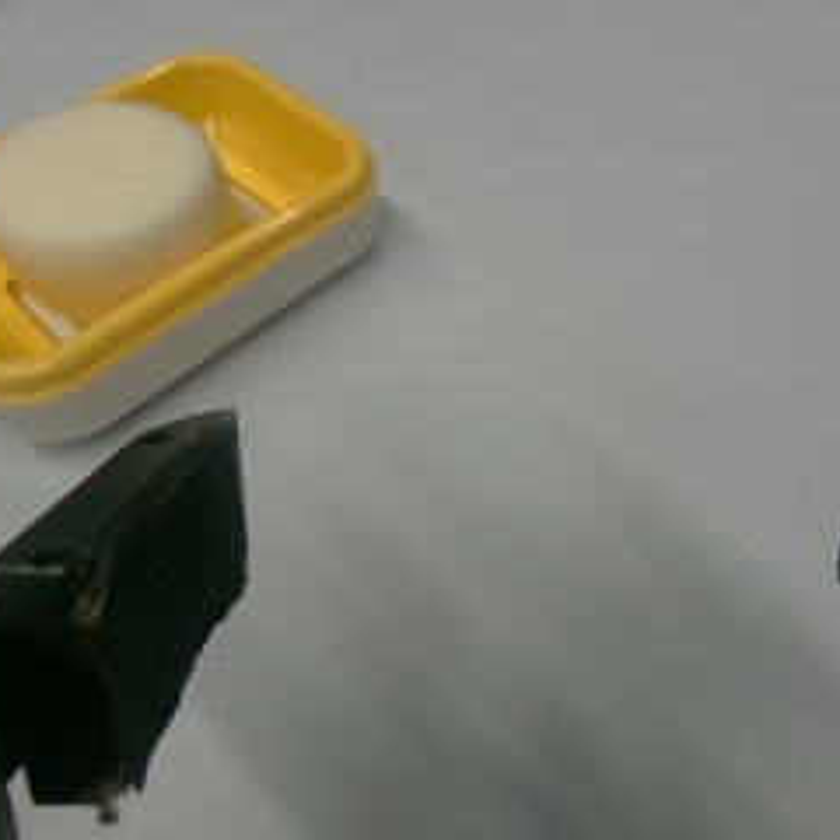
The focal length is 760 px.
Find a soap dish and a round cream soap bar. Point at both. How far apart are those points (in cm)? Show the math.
Soap dish: at (54, 376), depth ~ 18.2 cm
Round cream soap bar: at (106, 197), depth ~ 19.7 cm
Offset across the image ~ 4.8 cm
Depth offset = 19.7 - 18.2 = 1.5 cm
Distance = sqrt(offset across the image**2 + depth offset**2) = sqrt(4.8**2 + 1.5**2) = 5.0 cm
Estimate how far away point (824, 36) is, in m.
0.35
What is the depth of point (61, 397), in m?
0.18
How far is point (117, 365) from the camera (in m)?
0.19
